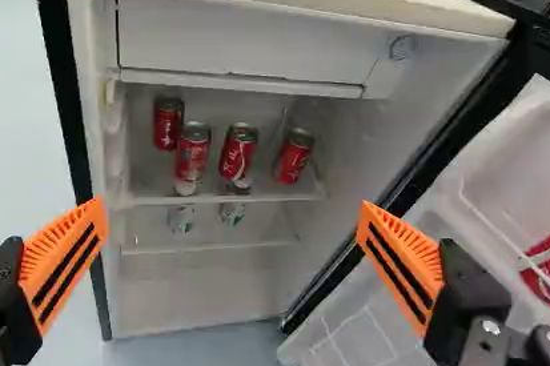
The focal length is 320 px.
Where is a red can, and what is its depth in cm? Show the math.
Position in the image: (298, 143)
Edges: (282, 183), (304, 130)
Apparent span = sqrt((304 - 282)^2 + (183 - 130)^2) = 57 px
Physical span ≈ 11.2 cm
Depth = focal length * physical span / apparent span = 320 * 11.2 / 57 = 62.9 cm
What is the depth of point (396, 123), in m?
0.465
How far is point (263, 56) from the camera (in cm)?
38.5
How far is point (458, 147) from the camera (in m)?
0.386
